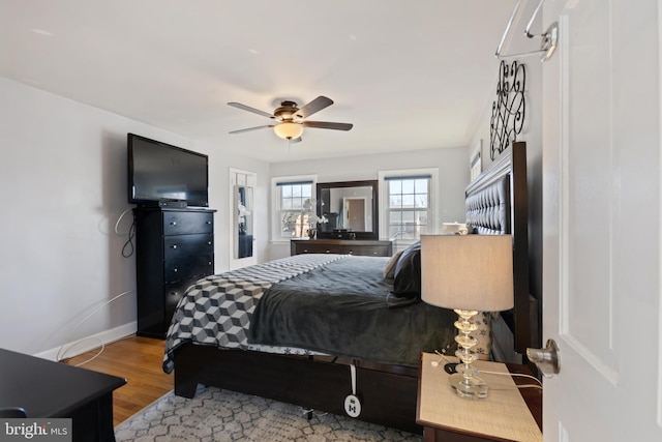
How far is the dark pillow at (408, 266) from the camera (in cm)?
185.9
